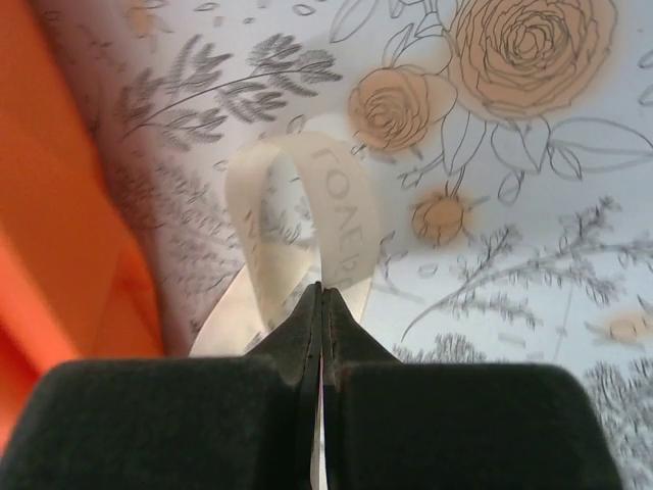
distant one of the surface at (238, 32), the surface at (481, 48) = The surface at (238, 32)
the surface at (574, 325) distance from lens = 132 mm
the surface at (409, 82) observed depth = 122 mm
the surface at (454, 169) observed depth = 127 mm
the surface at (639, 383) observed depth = 131 mm
